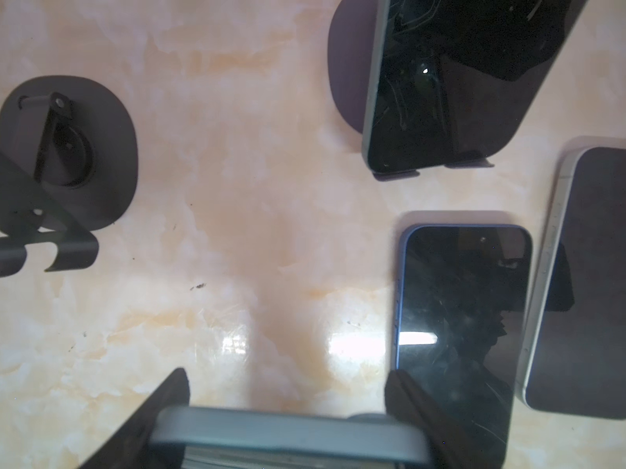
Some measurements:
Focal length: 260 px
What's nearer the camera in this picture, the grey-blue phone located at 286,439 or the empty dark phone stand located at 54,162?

The grey-blue phone sits closer.

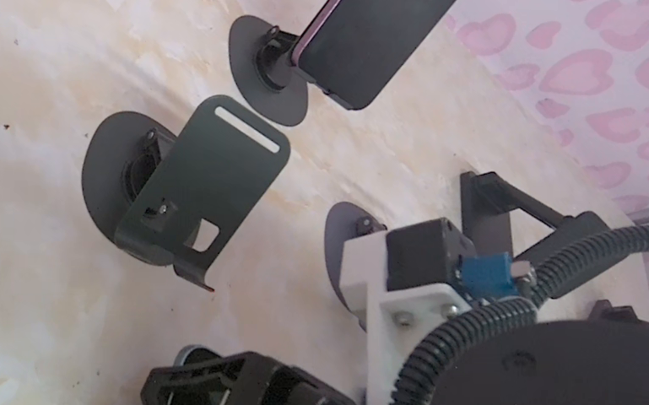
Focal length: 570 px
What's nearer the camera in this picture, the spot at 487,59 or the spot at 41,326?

The spot at 41,326 sits closer.

